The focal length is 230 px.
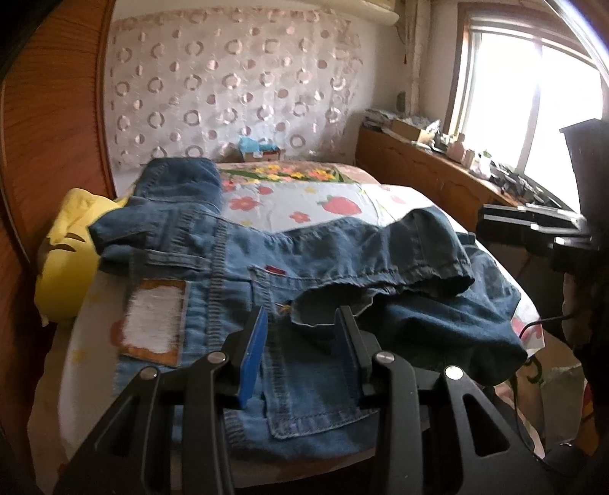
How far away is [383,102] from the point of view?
1.97 meters

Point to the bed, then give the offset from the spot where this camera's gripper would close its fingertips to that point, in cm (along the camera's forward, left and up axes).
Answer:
[324,198], offset (32.4, -4.2, 14.2)

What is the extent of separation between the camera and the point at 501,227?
130 mm

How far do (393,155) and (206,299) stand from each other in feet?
6.56

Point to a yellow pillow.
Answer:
(69, 251)

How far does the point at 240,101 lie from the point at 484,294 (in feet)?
6.73

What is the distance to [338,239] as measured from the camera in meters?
0.28

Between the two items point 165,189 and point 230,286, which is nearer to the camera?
point 230,286

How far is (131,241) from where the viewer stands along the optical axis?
21.4cm

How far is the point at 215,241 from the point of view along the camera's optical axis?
209mm

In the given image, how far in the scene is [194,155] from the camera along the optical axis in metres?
1.76

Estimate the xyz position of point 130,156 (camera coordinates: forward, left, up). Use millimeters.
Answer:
(1497, 1499, 840)

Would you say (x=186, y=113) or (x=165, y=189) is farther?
(x=186, y=113)

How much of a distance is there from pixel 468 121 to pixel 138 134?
9.276 ft

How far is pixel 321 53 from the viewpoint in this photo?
1485mm

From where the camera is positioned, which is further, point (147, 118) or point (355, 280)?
point (147, 118)

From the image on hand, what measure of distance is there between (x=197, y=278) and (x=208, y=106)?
194.8cm

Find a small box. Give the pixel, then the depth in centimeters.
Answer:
(259, 149), 183.0 centimeters

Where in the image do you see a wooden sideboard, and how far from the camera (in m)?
[419,171], 1.540 m

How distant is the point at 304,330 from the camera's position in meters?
0.18

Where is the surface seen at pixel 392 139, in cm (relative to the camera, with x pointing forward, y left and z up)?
(172.1, -76.6, 96.4)
